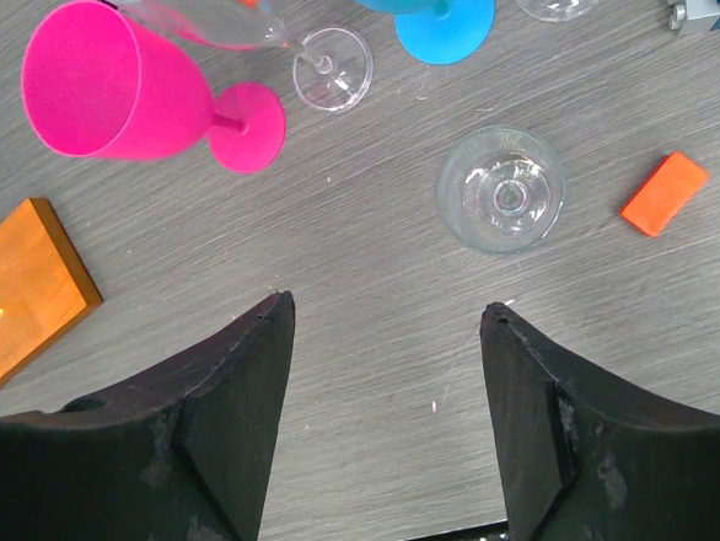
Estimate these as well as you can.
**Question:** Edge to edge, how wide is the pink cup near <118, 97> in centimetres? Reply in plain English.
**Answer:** Measured across, the pink cup near <118, 97> comes to 7.2 centimetres.

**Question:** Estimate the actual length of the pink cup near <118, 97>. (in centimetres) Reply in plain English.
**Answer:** The span of the pink cup near <118, 97> along its longest direction is 17.9 centimetres.

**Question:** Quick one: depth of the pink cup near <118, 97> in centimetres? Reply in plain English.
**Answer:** The camera sees the pink cup near <118, 97> at a depth of 33.4 centimetres.

